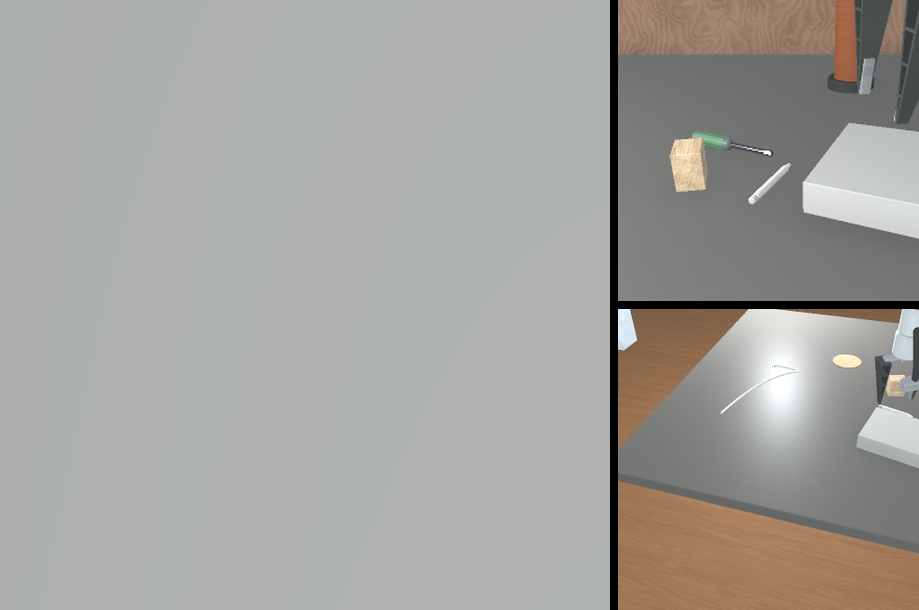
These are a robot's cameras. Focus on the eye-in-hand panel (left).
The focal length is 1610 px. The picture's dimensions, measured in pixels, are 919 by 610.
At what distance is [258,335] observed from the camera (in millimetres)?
167

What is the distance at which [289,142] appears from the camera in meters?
0.158

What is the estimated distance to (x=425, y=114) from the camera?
0.506ft

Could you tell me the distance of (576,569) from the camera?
16.9cm

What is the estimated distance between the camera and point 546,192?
15.5cm
